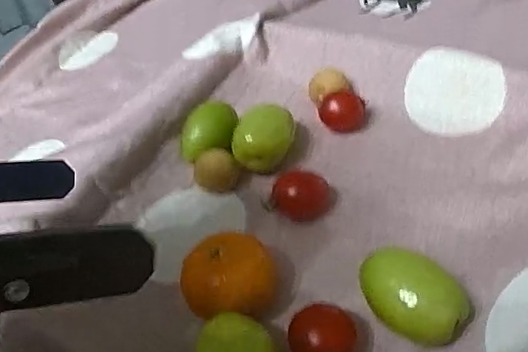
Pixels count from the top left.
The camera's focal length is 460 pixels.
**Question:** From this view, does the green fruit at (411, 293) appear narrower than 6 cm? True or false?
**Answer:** true

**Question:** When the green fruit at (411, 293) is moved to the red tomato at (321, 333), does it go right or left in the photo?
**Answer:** left

